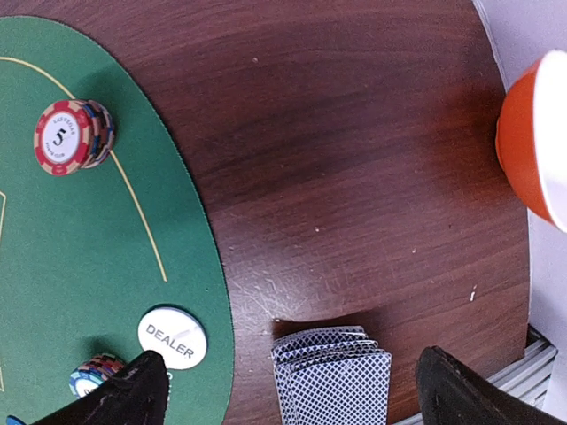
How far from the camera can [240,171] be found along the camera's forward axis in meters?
0.168

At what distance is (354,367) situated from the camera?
6.35 inches

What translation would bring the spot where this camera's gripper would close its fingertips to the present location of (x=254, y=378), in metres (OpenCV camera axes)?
(-0.025, 0.063, 0.095)

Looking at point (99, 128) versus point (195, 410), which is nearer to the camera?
point (99, 128)

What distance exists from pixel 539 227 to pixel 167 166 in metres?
0.289

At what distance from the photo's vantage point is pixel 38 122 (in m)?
0.120

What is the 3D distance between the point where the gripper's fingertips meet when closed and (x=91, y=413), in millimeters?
65

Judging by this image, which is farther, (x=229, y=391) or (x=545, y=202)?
(x=229, y=391)

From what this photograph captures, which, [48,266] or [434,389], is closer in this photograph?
[434,389]

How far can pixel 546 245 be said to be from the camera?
0.195m

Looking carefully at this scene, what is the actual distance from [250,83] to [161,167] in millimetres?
70

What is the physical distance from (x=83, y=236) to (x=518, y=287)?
1.089 feet

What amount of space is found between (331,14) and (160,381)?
0.686ft

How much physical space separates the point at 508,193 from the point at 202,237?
0.713ft

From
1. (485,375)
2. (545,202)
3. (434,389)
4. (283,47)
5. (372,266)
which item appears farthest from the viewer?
(485,375)

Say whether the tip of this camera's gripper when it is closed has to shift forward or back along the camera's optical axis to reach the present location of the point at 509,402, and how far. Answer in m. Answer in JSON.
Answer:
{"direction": "back", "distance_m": 0.042}

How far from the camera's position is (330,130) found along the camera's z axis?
6.65 inches

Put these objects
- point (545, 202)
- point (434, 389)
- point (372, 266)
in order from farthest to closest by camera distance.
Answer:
point (372, 266) → point (545, 202) → point (434, 389)

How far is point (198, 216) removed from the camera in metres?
0.168

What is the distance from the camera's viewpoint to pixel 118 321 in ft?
0.566

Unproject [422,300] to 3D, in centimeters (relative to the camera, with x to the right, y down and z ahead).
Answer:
(9.3, 6.3, 18.9)

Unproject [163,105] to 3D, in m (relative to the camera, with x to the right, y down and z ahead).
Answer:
(-0.073, -0.061, 0.159)

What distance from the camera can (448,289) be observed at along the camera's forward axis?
0.189 meters

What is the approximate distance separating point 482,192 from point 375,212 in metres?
0.086

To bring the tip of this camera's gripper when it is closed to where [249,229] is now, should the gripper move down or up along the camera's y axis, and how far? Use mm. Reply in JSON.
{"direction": "up", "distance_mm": 43}

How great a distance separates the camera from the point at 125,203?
0.163 m

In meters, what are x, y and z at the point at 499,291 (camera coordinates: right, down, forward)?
(0.170, 0.066, 0.195)
